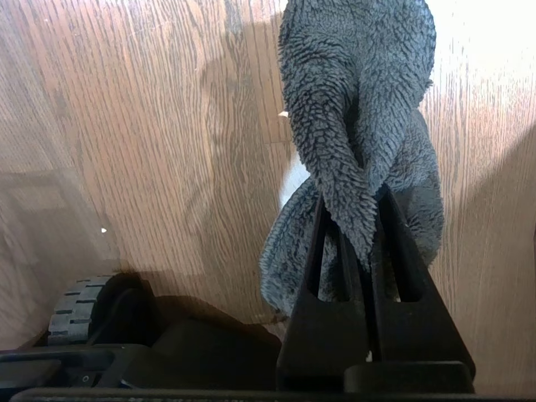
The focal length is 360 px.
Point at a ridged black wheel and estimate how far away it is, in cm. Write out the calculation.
Pixel: (82, 307)
Opposite edges: (71, 288), (103, 322)
Size in the image = sqrt((103 - 71)^2 + (322 - 288)^2) = 47 px
Physical size: about 6.0 cm
Depth = focal length * physical size / size in the image = 360 * 6.0 / 47 = 46.0 cm
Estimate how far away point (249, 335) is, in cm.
58.0
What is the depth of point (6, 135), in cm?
45.5
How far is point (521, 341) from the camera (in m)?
0.599
